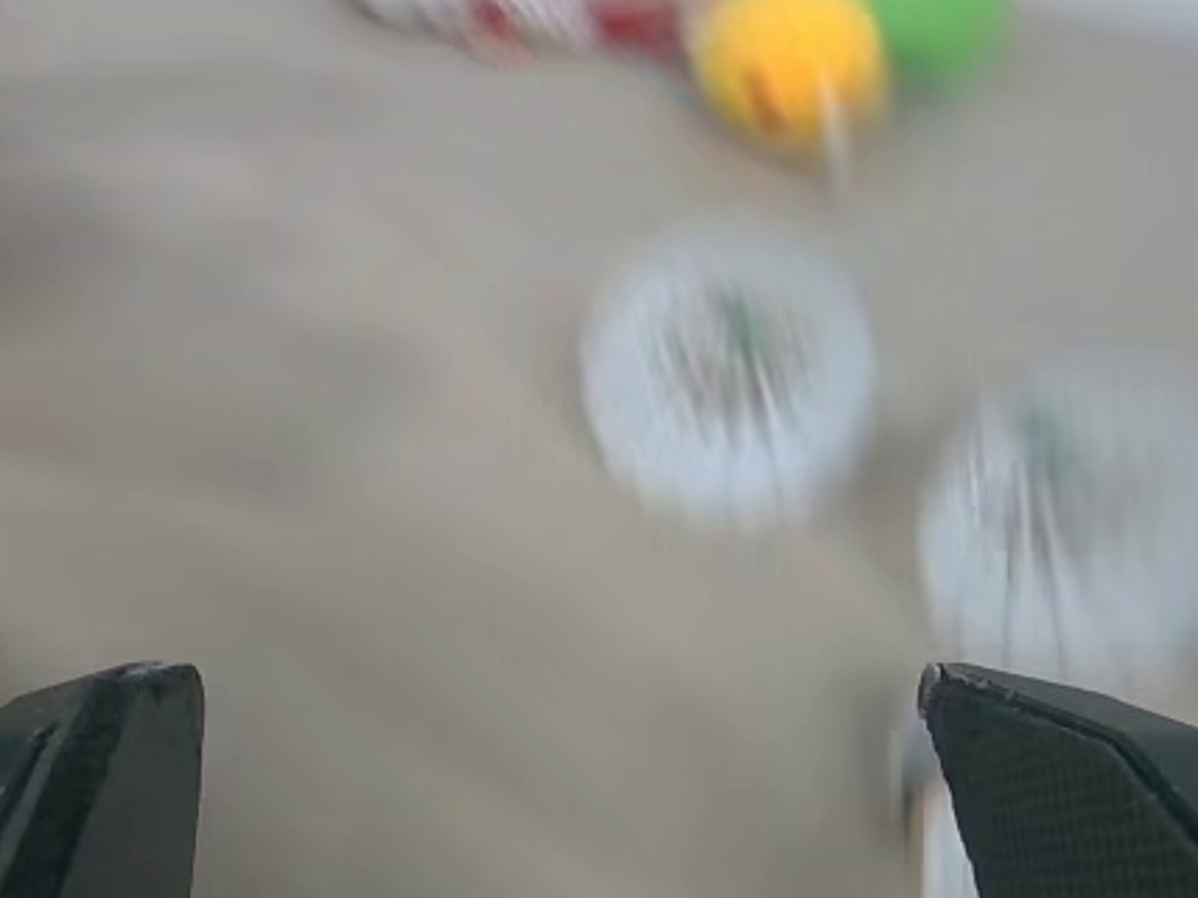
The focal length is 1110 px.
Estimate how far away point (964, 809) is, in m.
0.098
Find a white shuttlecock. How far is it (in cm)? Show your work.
Pixel: (729, 356)
Edges: (583, 376), (874, 376)
Size in the image = 874 - 583 = 291 px
True size ≈ 6.9 cm
Depth = focal length × true size / size in the image = 1110 × 6.9 / 291 = 26.3 cm
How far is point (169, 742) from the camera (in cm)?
9.1
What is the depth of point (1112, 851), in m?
0.075
